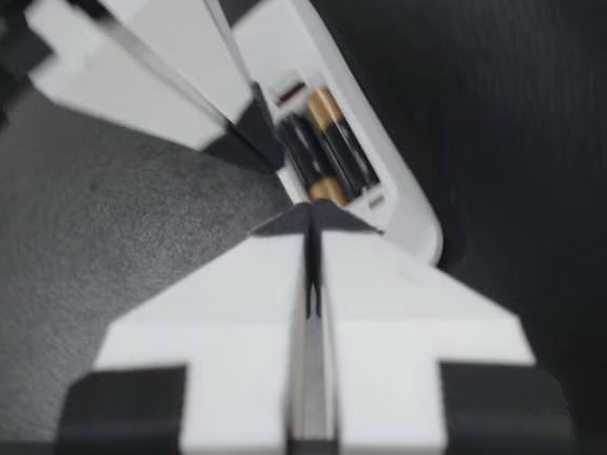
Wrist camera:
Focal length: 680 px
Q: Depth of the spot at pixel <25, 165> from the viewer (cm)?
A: The depth is 38.0 cm.
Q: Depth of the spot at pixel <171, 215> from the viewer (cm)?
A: The depth is 32.8 cm.
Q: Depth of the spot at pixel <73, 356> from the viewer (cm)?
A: The depth is 34.2 cm.
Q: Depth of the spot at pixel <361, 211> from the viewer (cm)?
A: The depth is 25.8 cm.
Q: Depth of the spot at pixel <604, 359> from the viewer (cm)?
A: The depth is 23.2 cm.
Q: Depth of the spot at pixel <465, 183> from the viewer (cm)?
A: The depth is 26.3 cm.
